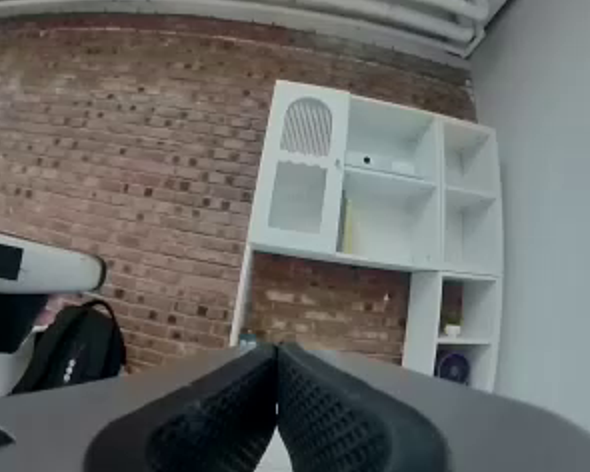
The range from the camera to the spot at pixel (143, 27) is 58.2 inches.
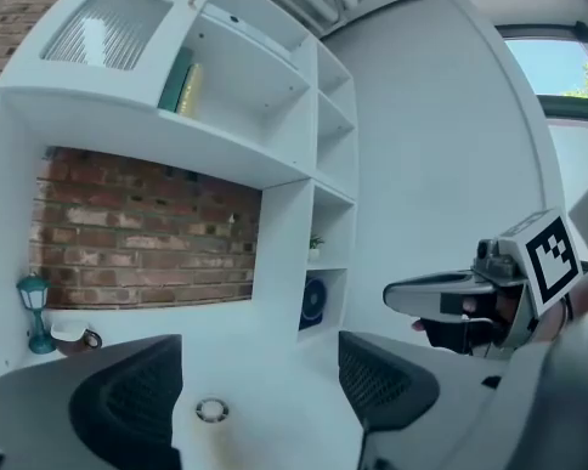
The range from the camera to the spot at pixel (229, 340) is 20.2 inches.
